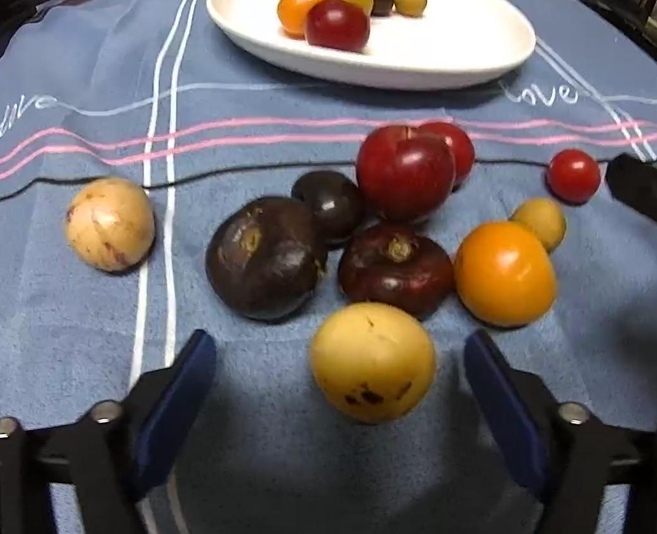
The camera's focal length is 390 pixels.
What's the depth to the surface at column 393, row 74?
Answer: 7.3 inches
Is the surface at column 480, row 274 more remote from the camera than the surface at column 332, row 365? Write 1 for yes and 0 for no.
Answer: 1
Let me know the depth of the surface at column 327, row 110.
Answer: 8.1 inches
